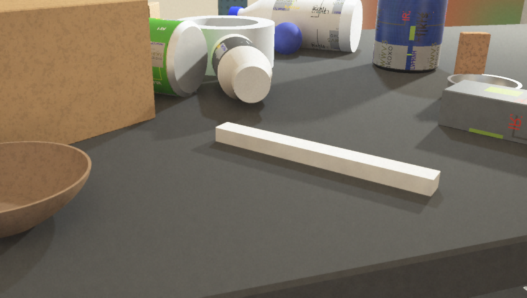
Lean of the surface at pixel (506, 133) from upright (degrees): 0
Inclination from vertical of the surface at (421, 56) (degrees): 0
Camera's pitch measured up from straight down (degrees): 68
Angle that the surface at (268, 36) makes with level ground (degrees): 90
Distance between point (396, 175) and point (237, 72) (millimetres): 167
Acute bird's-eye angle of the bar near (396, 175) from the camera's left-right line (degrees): 33
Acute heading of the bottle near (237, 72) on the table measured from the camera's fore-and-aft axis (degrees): 11
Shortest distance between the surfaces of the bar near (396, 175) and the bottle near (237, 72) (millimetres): 53
